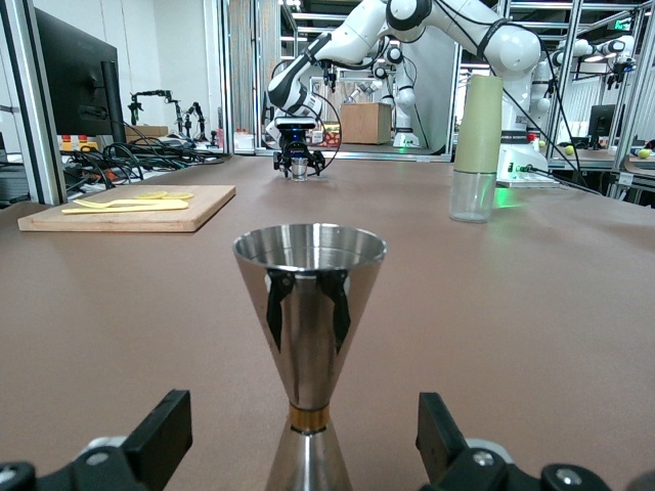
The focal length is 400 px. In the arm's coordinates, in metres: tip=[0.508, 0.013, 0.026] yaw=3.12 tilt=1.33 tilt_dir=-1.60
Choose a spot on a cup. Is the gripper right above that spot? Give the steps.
Cup: pixel (308, 348)
Going straight down, the gripper lands at: (306, 399)
Gap right in the image ~ 0.003 m
Gap up in the image ~ -0.031 m, after correcting for the viewing angle (in raw pixels, the point is above the landing spot)
Image right, in the arm's axes = (cos(yaw), sin(yaw)) = (cos(3.12), sin(3.12)) = (-1.000, 0.022)
Image up, in the arm's axes = (-sin(yaw), cos(yaw)) = (-0.022, -1.000)
Move = gap right * image right + gap up * image up = 0.003 * (-1.000, 0.022) + (-0.031) * (-0.022, -1.000) = (-0.002, 0.031) m
Goal = tip + move = (0.508, 0.013) + (-0.002, 0.031) = (0.506, 0.044) m
Distance to move = sqrt((-0.002)**2 + 0.031**2) = 0.031 m
Lined up (within 0.02 m)? 0.031 >= 0.02, so no
